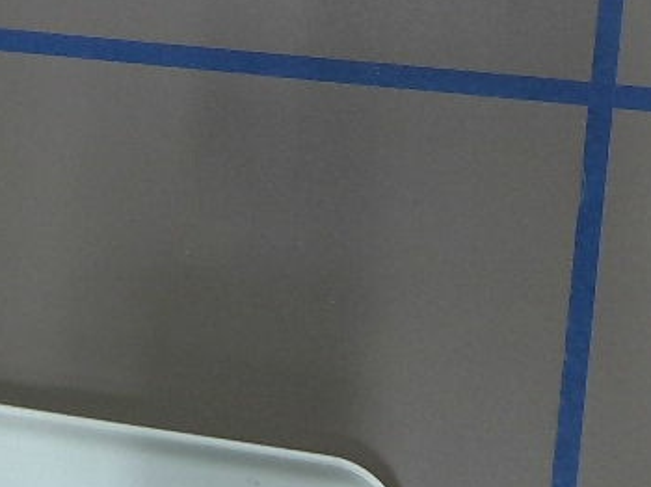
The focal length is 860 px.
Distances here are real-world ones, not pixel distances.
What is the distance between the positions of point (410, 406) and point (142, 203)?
14.4 centimetres

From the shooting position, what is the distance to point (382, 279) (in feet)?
1.205

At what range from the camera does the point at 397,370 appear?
1.203 ft

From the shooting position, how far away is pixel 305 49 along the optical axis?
14.53 inches

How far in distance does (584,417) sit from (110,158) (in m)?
0.229

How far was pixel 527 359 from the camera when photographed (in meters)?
0.364

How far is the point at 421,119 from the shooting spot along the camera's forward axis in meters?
0.366

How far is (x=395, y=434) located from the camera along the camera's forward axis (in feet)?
1.203

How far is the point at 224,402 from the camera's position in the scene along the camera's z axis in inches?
14.59

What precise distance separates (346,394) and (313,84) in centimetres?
13.4

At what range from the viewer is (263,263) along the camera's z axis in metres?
0.370

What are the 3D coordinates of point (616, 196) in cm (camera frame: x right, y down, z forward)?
(12.1, -2.0, 36.2)

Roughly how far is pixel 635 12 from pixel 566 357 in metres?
0.148

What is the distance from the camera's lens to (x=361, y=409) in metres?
0.367

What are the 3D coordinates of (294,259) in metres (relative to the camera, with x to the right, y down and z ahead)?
(-0.013, 0.007, 0.369)

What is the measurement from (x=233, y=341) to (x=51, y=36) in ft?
0.519

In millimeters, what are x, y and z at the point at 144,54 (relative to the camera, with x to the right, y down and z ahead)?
(-80, -84, 373)
